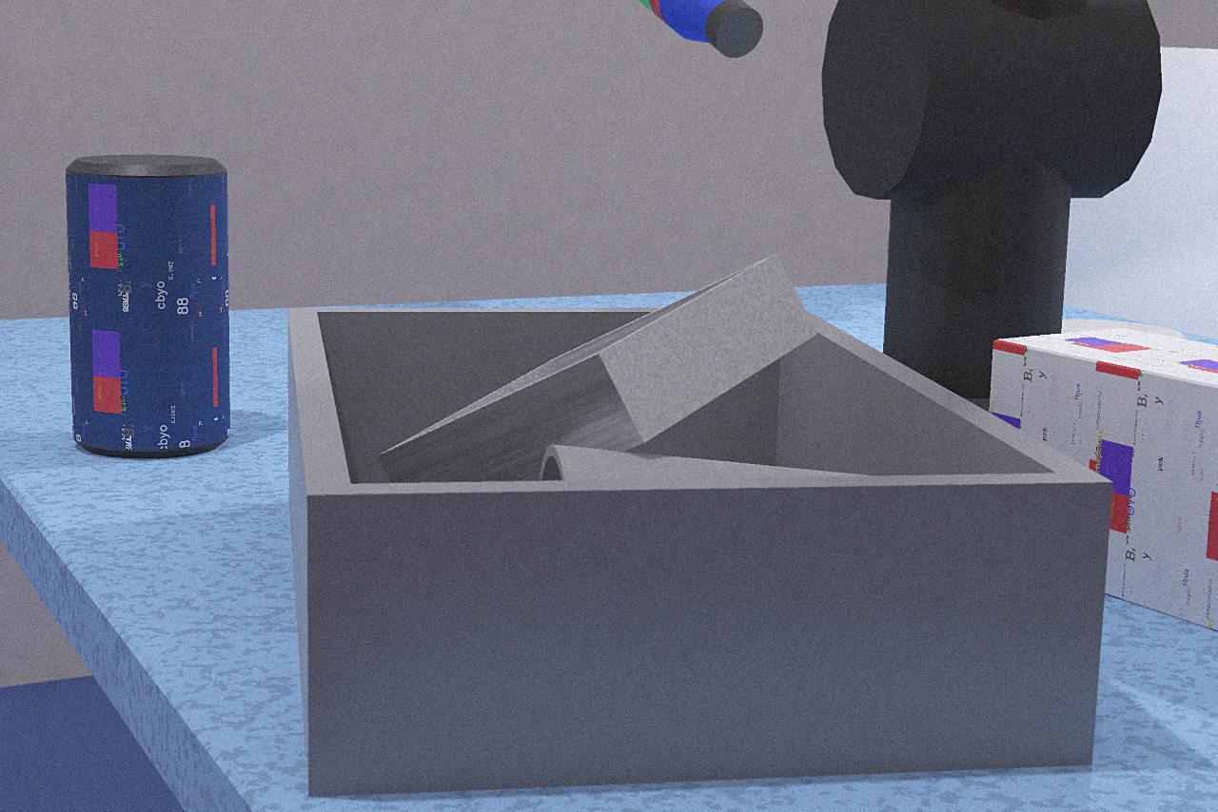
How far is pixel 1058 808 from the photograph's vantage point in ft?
1.62

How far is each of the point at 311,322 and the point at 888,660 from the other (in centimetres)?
30.0

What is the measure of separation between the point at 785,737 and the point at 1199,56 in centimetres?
85.0

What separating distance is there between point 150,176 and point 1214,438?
430mm

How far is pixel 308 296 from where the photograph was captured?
128.17 inches

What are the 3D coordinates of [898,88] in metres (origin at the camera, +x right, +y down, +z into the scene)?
(0.115, -0.126, 0.807)

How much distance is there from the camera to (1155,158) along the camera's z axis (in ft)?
4.20

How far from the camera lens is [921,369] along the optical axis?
84.2 centimetres

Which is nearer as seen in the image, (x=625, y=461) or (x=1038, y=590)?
(x=1038, y=590)

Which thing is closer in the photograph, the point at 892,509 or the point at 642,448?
the point at 892,509

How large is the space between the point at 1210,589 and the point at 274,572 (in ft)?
1.00

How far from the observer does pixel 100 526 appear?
735 mm

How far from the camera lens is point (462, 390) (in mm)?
771

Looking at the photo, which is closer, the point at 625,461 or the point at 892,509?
the point at 892,509

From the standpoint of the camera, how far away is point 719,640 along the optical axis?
499mm

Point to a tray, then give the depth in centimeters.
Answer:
[616,383], 54.7 centimeters

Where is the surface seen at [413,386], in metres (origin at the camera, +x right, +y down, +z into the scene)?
(-0.074, -0.007, 0.768)

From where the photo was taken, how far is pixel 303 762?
1.679 ft
